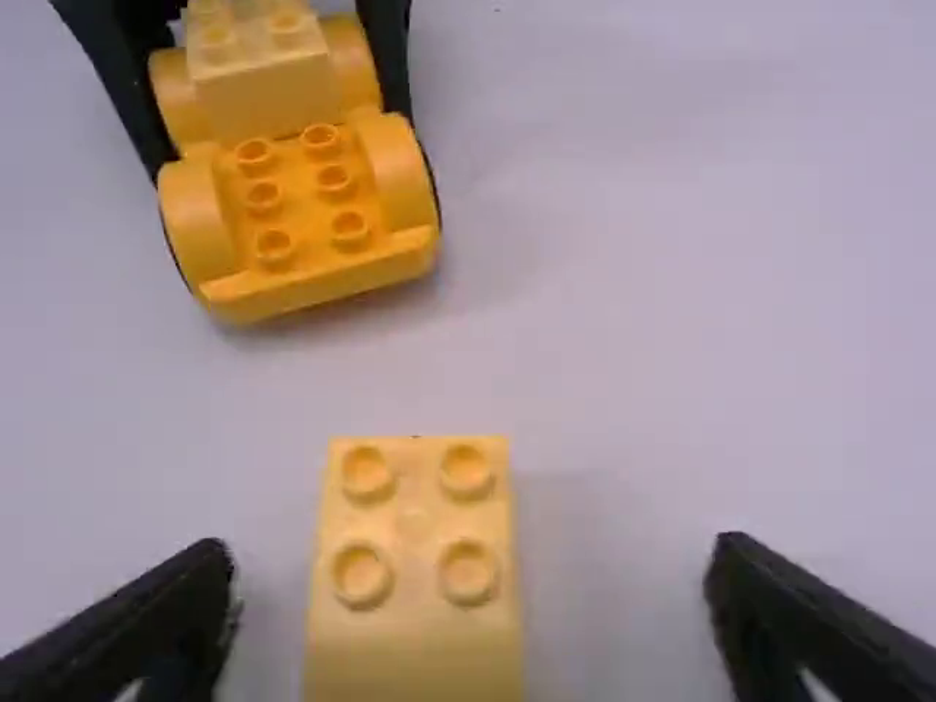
What about the loose pale yellow block at [413, 572], within 1.1 inches of the jaw tips? Format: JSON
=> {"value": true}
